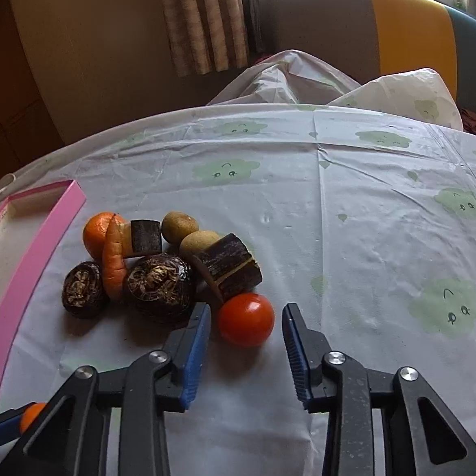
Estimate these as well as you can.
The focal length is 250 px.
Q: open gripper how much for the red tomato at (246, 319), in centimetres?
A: 2.8cm
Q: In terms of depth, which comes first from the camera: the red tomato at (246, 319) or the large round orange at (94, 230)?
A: That would be the red tomato.
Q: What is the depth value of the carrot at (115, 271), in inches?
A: I'd say 5.8in.
